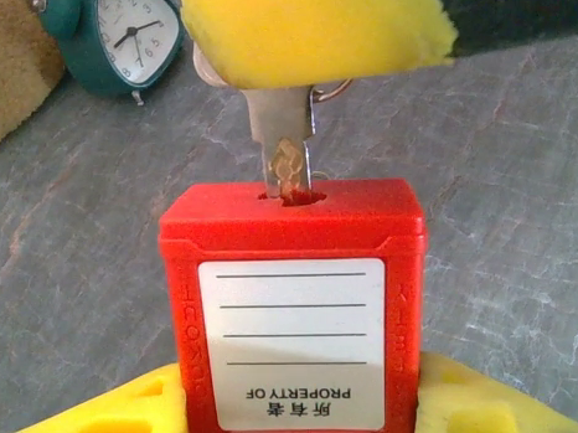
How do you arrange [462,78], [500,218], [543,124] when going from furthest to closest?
[462,78] > [543,124] > [500,218]

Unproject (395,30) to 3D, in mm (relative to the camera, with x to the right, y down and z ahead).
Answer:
(10, -17, 44)

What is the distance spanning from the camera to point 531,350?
8.48 inches

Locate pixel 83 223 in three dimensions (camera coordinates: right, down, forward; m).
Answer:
(-0.142, 0.005, 0.341)

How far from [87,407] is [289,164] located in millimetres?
47

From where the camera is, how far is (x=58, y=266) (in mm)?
328

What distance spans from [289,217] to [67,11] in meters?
0.33

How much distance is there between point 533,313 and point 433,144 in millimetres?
112

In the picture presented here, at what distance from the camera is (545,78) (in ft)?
0.95

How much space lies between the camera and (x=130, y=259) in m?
0.31

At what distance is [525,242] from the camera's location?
0.24m

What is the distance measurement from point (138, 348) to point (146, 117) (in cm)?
18.6

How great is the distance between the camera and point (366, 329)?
0.07 m

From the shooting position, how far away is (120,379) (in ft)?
0.89

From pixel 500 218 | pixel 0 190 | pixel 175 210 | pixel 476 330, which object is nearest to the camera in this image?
pixel 175 210

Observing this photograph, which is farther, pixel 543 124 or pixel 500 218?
pixel 543 124

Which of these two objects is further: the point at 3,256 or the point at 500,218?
the point at 3,256

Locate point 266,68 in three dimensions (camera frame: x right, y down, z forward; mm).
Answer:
(-3, -18, 61)

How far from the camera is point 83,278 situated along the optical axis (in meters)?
0.32

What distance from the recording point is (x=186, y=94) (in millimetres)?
381

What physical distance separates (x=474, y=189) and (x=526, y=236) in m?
0.04

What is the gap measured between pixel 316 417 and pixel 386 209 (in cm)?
3.5
